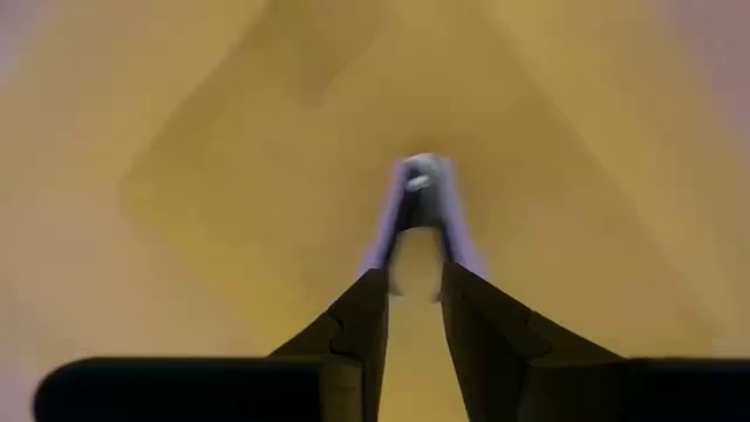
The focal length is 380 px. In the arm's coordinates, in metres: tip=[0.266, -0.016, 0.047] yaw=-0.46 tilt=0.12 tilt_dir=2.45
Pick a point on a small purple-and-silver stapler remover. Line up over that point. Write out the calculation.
Small purple-and-silver stapler remover: at (418, 202)
Spot straight below the gripper: (416, 220)
Offset right in the picture ≈ 0.001 m
Offset up in the picture ≈ 0.007 m
Picture right, in the arm's axes = (cos(yaw), sin(yaw)) = (cos(-0.46), sin(-0.46)) = (0.896, -0.444)
Picture up, in the arm's axes = (-sin(yaw), cos(yaw)) = (0.444, 0.896)
Move = offset right · picture right + offset up · picture up = 0.001 · (0.896, -0.444) + 0.007 · (0.444, 0.896) = (0.004, 0.006) m
Goal = tip + move = (0.266, -0.016) + (0.004, 0.006) = (0.270, -0.010) m
Length of the move = √(0.004² + 0.006²) = 0.007 m
Already lined up (within 0.02 m)? 0.007 < 0.02, so yes
